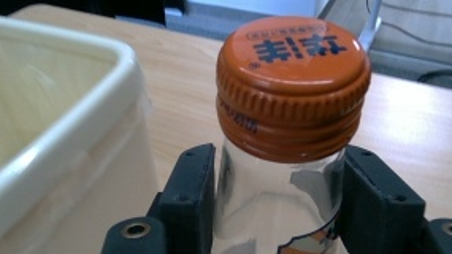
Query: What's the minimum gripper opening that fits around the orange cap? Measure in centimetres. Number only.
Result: 2.9
